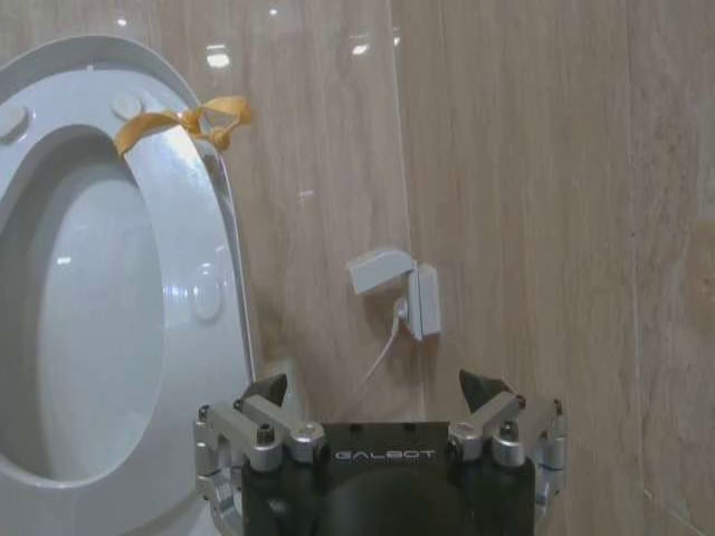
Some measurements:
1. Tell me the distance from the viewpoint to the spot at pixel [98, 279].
Approx. 17.5 inches
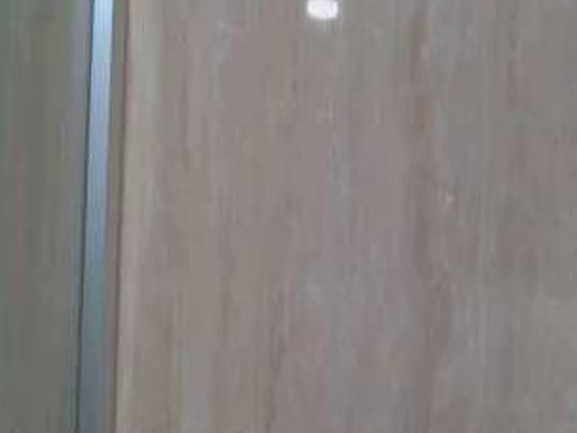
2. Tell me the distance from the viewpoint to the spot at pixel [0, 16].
Approx. 29.8 inches
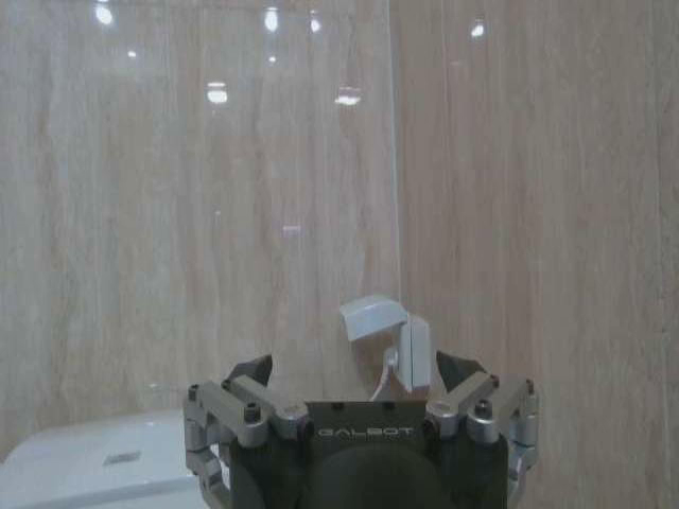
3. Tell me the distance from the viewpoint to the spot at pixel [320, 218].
Approx. 29.2 inches
